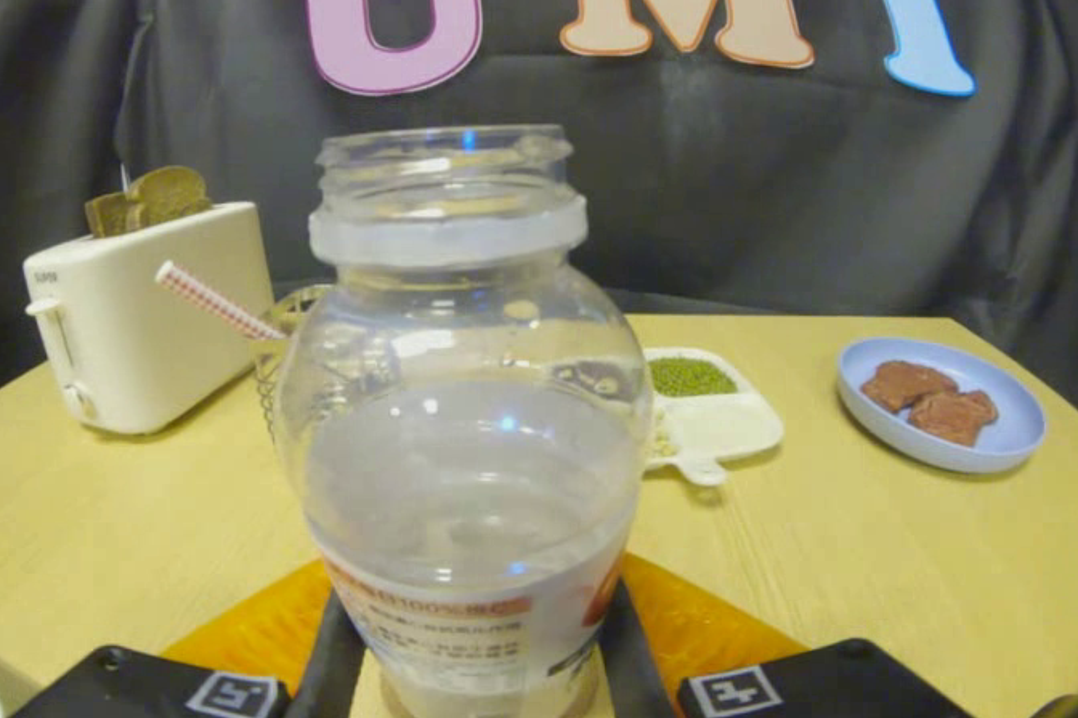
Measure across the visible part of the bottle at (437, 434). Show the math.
Real size ≈ 6.2 cm
Edges: (275, 434), (647, 434)
Size in pixels = 647 − 275 = 372 px
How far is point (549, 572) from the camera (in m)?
0.077
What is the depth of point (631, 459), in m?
0.084
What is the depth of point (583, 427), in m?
0.078
